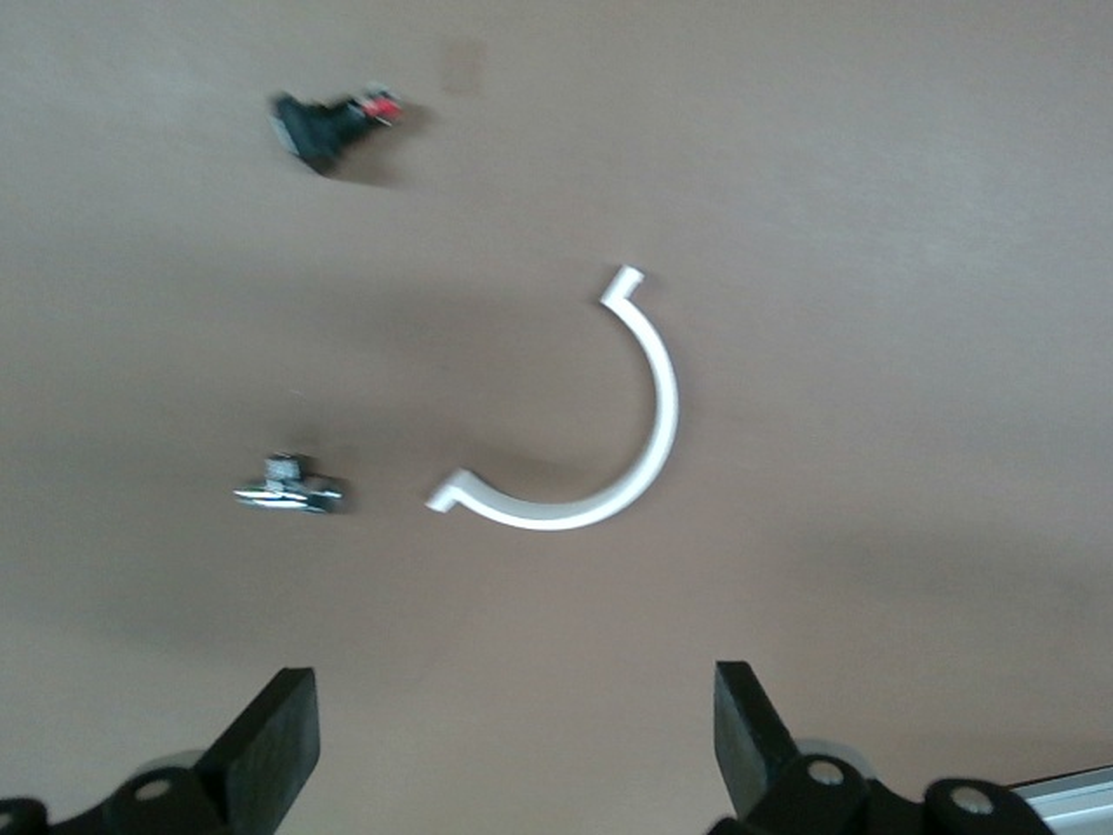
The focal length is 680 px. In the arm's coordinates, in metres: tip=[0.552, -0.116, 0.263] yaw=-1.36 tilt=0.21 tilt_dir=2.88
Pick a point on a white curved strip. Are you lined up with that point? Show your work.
White curved strip: at (461, 487)
Where the gripper would land: (586, 407)
Offset right in the picture ≈ -0.079 m
Offset up in the picture ≈ -0.048 m
Picture right, in the arm's axes = (cos(yaw), sin(yaw)) = (cos(-1.36), sin(-1.36)) = (0.209, -0.978)
Picture up, in the arm's axes = (-sin(yaw), cos(yaw)) = (0.978, 0.209)
Move = offset right × picture right + offset up × picture up = -0.079 × (0.209, -0.978) + (-0.048) × (0.978, 0.209) = (-0.063, 0.067) m
New position = tip + move = (0.552, -0.116) + (-0.063, 0.067) = (0.489, -0.049) m
Length of the move = √((-0.063)² + 0.067²) = 0.092 m
Lined up (within 0.02 m)? 0.092 ≥ 0.02, so no
